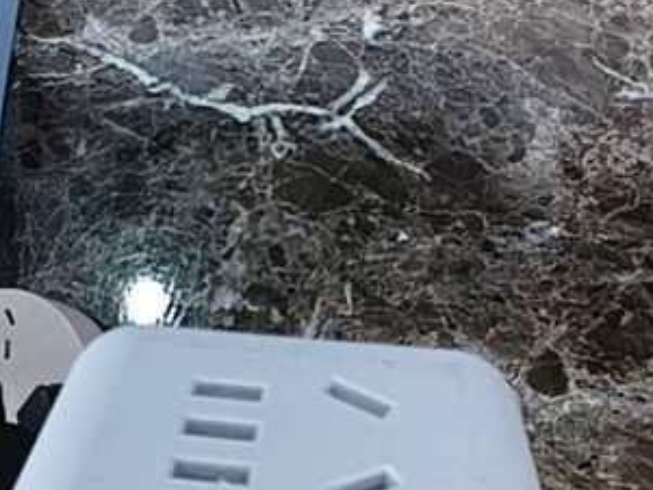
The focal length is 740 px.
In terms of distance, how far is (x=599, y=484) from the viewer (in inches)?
10.00

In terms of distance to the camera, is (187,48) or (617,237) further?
(187,48)

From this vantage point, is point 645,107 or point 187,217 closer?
point 645,107

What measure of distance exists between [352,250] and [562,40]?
5.09 inches

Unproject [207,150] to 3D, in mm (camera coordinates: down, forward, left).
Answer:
(-42, 328, 53)

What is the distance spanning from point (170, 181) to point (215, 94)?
0.046 metres

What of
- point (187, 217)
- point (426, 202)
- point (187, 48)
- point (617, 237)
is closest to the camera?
point (617, 237)

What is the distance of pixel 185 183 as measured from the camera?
12.84 inches

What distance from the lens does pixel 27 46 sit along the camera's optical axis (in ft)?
1.223

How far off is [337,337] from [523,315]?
0.241ft

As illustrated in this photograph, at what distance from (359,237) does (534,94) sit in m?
0.096

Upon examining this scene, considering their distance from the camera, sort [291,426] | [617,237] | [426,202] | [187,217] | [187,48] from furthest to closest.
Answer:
[187,48] → [187,217] → [426,202] → [617,237] → [291,426]

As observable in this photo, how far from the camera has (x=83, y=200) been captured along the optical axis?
33.7cm

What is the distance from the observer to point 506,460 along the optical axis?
0.074 metres

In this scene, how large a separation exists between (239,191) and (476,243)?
10.3 centimetres

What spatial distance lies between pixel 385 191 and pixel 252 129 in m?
0.067

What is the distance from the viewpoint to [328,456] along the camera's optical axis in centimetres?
7.2

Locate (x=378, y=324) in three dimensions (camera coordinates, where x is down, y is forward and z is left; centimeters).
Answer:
(3.1, 29.0, -2.0)

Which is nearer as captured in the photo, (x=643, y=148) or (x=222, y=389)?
(x=222, y=389)

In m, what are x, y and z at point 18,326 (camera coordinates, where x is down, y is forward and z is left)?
(0.034, 0.294, 0.130)

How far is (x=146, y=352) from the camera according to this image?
8.5 centimetres

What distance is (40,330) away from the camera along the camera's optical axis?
11.45 inches

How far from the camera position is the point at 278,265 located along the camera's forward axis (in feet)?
1.004
